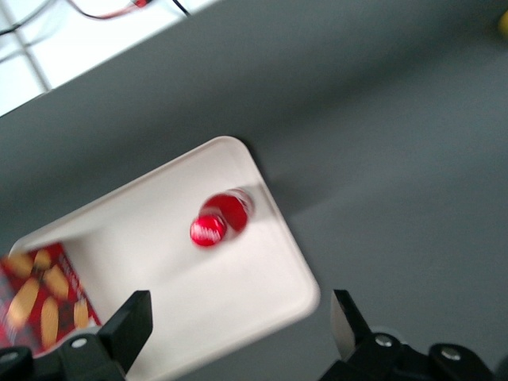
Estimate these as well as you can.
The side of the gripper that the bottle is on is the left.
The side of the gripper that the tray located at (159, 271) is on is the left.
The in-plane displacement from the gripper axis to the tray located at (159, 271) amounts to 5.0 inches left and 3.6 inches down.
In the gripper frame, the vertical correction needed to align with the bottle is 0.3 inches up.
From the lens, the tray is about 16.6 inches away.
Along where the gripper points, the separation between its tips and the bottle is 5.3 inches.
